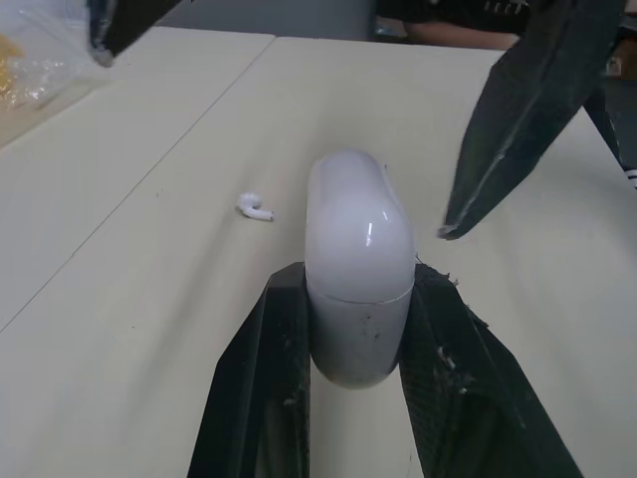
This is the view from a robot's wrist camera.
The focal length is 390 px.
Tell me the actual length of the white earbud case. (Unit: inches) Roughly is fine. Just the number.
Answer: 2
With the gripper opened to 0.3 inches, will the white earbud case fit between the fingers?
Answer: no
How far away from the viewer does the white earbud case sit in inches? Roughly is fine. Just the number.
Answer: 3
how far away is the tabletop from the camera in this shot
(Unit: inches) Roughly is fine. Just the number.
Answer: 9
Can you measure the tabletop to the white earbud case in inches? Roughly is fine. Just the number.
Answer: 8
